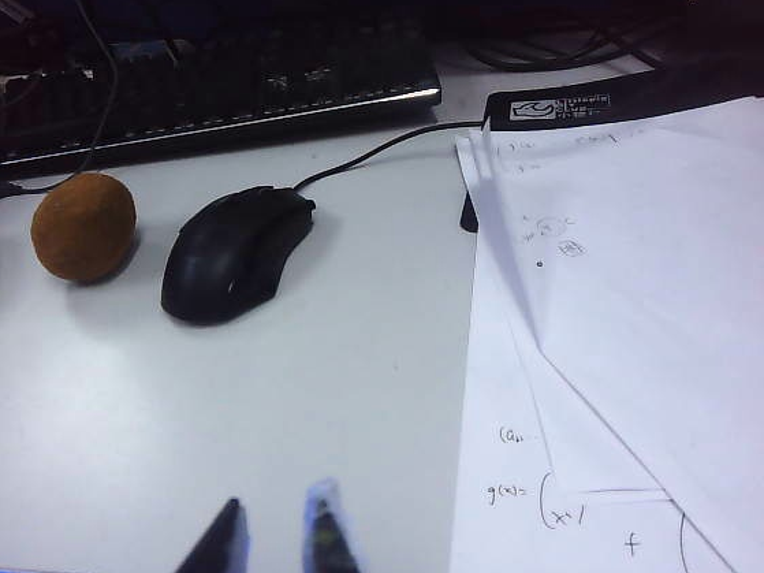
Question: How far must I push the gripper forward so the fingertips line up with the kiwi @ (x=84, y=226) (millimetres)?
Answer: 250 mm

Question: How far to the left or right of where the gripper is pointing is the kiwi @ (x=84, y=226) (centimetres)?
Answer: Left: 13.9 cm

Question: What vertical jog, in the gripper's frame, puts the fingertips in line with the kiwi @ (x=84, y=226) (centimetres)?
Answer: Down: 8.5 cm

